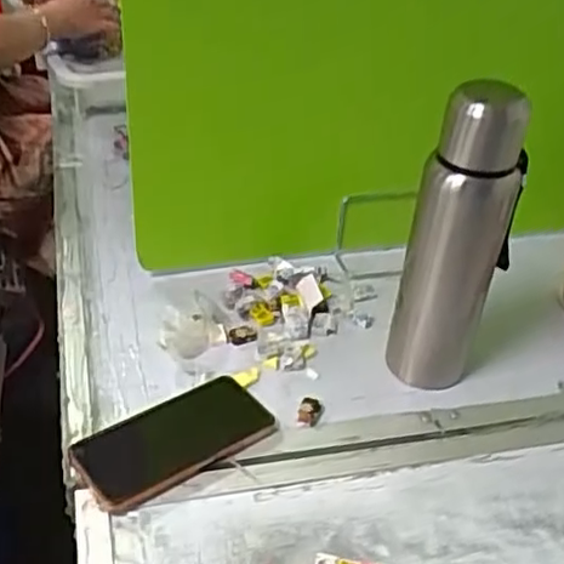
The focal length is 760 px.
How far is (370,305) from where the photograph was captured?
0.819 metres

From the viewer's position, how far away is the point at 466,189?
0.605 meters

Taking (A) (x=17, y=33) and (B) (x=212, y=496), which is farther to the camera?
(A) (x=17, y=33)

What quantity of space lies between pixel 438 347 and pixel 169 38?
38.9 cm

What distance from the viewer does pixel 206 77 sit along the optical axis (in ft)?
2.648

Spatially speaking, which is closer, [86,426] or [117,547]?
[117,547]

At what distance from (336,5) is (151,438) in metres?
0.382

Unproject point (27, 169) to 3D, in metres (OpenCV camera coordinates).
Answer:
(-0.389, -0.172, 1.164)

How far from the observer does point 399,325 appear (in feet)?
2.413

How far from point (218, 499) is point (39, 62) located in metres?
0.782

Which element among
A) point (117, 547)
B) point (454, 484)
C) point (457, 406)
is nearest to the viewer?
point (117, 547)

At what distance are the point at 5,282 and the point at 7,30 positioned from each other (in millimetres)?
704

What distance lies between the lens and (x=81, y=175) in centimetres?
103.0

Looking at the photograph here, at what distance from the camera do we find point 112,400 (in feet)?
2.252

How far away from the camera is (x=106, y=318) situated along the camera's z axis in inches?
30.26

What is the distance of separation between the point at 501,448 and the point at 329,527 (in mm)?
181

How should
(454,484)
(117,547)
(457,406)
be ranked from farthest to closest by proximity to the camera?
1. (457,406)
2. (454,484)
3. (117,547)

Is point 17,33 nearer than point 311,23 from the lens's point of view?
No

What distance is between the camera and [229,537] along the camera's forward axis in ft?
1.894

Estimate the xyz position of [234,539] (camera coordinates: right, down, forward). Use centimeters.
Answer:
(-3.6, 19.7, 57.7)

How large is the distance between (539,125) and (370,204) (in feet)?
0.692

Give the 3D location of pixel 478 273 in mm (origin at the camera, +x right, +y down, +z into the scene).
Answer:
(168, -7, 660)

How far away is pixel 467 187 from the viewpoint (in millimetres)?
604
